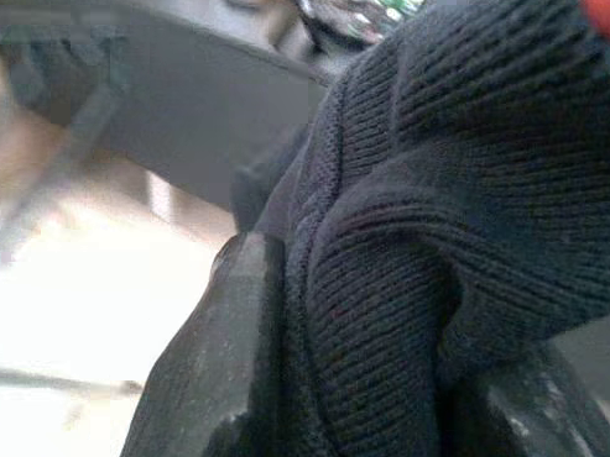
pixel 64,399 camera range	80 centimeters
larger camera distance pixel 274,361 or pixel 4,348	Pixel 4,348
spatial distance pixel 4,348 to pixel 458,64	98 centimeters
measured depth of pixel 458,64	5 centimeters
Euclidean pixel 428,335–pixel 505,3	4 centimeters
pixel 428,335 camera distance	6 centimeters
